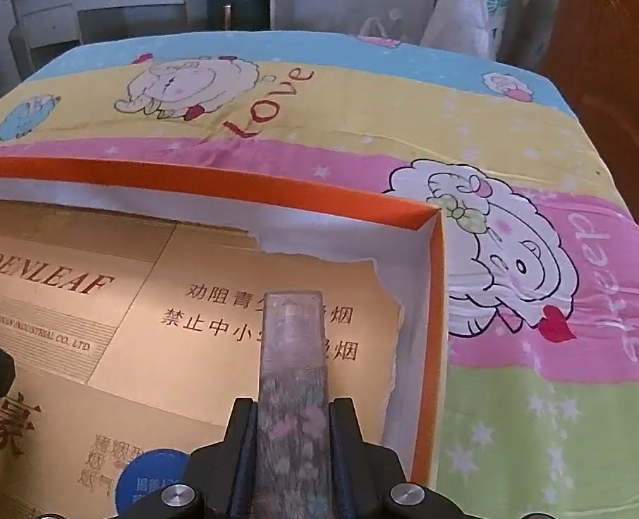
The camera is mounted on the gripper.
How far apart are the point at x=58, y=83 and the point at x=372, y=450 in real space, point to point in m?

Around 0.410 m

How far do you reckon the point at x=508, y=363 is from the point at x=318, y=216 in m?

Around 0.094 m

What distance is the point at x=611, y=414 from the camera at in m?

Around 0.138 m

Has the point at x=508, y=363 got more than 0.4 m of space between it and the camera? (Y/N)

N

